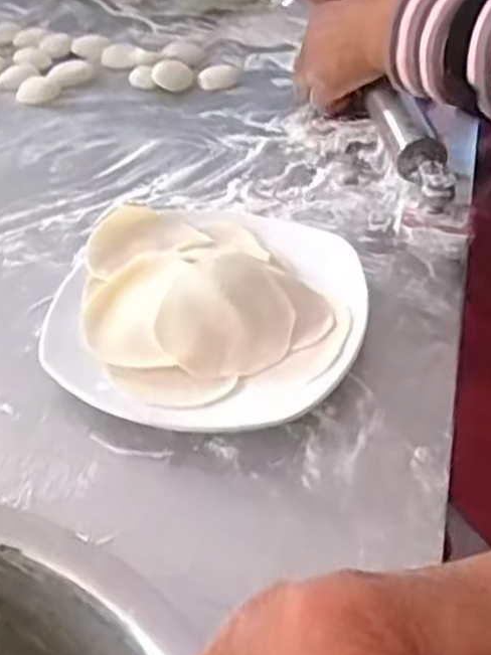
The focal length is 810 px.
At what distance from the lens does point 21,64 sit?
2.431 feet

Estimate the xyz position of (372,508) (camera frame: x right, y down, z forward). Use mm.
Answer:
(61, 86, 397)

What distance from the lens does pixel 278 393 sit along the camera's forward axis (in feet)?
1.425

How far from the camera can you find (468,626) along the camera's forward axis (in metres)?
0.162

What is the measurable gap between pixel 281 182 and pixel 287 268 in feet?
0.397

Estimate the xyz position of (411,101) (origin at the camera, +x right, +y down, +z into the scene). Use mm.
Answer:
(123, -169, 598)

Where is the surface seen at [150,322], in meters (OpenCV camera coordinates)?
(-0.054, -0.003, 0.458)

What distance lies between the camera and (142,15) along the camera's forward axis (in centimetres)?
86.5

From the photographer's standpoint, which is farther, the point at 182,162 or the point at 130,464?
the point at 182,162

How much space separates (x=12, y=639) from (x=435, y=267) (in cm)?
34.1

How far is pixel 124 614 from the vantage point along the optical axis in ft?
0.897

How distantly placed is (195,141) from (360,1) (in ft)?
0.559

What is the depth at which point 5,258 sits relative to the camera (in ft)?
1.796

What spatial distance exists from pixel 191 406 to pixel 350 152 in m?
0.296

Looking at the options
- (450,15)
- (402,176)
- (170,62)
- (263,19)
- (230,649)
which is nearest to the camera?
(230,649)

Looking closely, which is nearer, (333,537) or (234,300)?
(333,537)

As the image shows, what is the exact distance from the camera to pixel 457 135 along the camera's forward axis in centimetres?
62.3

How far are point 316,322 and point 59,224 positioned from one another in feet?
0.712

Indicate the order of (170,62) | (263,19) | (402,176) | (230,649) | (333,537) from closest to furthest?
(230,649) < (333,537) < (402,176) < (170,62) < (263,19)

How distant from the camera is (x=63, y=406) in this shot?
1.422 feet

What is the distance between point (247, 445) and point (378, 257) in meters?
0.180

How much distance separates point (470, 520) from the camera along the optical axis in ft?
2.531

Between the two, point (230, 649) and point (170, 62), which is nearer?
point (230, 649)
